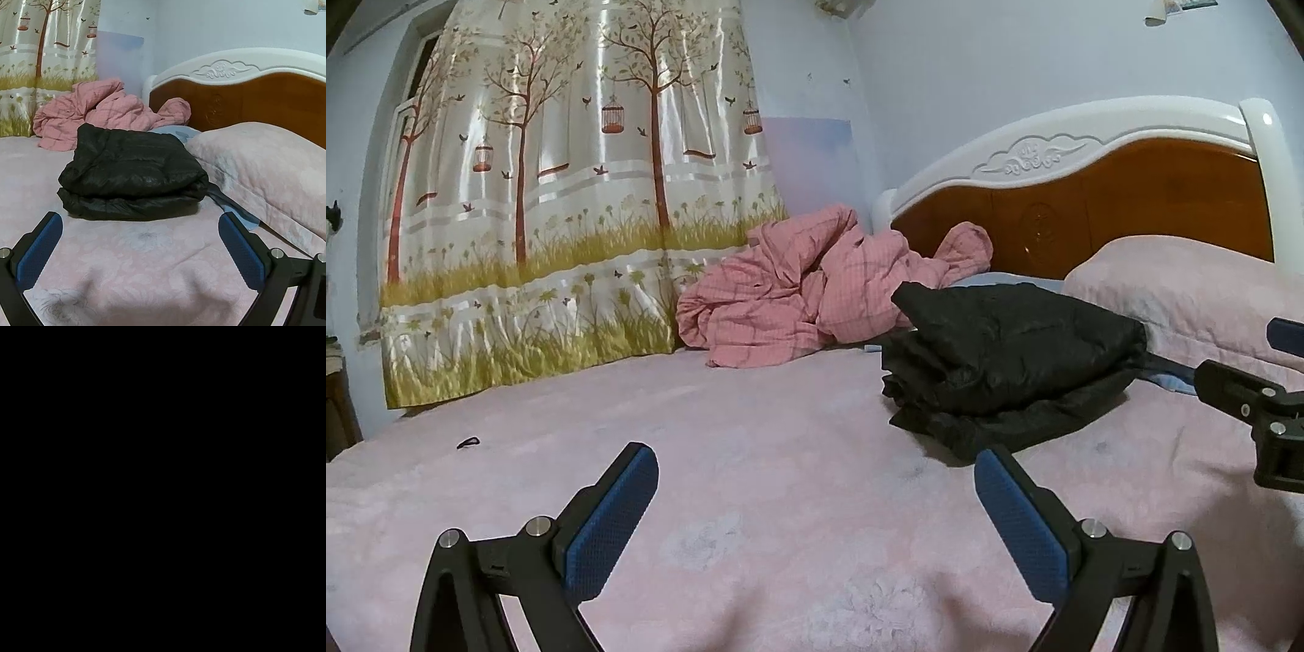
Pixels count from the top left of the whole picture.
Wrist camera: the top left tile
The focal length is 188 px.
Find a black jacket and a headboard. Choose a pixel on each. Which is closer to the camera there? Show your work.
Black jacket: pixel (132, 172), depth ≈ 32.8 cm
Headboard: pixel (262, 99), depth ≈ 62.9 cm
Compare the depths: 32.8 < 62.9
Closer to the camera: black jacket
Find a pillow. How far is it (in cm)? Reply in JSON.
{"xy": [293, 181], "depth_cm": 23.8}
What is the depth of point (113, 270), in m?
0.207
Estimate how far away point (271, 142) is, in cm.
35.8
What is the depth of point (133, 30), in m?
1.293
